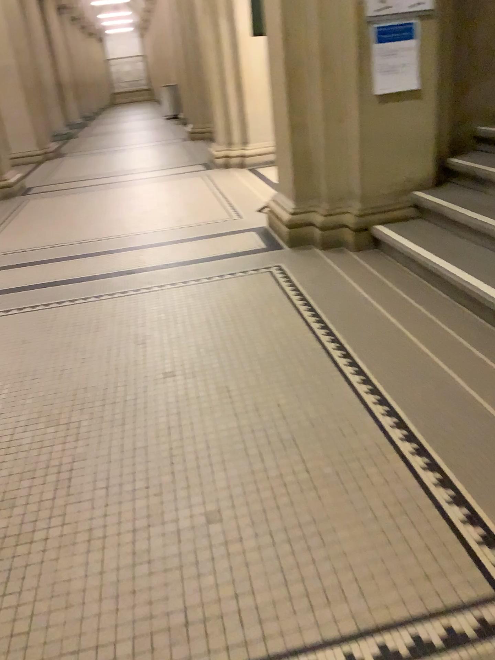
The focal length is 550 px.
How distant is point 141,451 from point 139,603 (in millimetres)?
647

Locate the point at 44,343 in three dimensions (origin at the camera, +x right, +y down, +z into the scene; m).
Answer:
(-1.09, 0.11, 2.95)

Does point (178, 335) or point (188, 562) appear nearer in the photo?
point (188, 562)

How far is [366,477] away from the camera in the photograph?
5.71ft

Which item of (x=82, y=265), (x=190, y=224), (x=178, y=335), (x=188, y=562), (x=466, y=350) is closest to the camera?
(x=188, y=562)

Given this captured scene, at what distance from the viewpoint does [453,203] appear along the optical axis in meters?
3.38

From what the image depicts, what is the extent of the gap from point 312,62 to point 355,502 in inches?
117

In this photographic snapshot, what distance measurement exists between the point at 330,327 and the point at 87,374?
1.20 metres

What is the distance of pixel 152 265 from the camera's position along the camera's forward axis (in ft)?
13.2

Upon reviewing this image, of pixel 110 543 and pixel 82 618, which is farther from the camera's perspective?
pixel 110 543

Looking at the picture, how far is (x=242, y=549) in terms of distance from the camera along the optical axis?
4.99ft

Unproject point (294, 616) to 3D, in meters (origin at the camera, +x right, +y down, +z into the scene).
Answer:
(0.11, 0.71, 1.32)

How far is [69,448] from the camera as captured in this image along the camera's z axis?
6.68 ft

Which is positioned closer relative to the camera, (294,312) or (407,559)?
(407,559)

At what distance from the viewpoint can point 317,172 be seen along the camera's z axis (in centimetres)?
384

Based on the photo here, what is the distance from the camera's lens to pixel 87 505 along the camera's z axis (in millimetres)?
1746

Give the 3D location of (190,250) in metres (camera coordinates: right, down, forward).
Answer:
(-0.43, -0.57, 4.27)

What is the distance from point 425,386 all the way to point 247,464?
80cm

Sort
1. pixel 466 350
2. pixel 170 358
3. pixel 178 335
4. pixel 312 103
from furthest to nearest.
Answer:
1. pixel 312 103
2. pixel 178 335
3. pixel 170 358
4. pixel 466 350

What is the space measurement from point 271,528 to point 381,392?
809 millimetres

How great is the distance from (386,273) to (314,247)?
28.0 inches

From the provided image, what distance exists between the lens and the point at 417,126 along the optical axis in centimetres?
350

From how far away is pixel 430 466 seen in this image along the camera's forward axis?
1741 millimetres
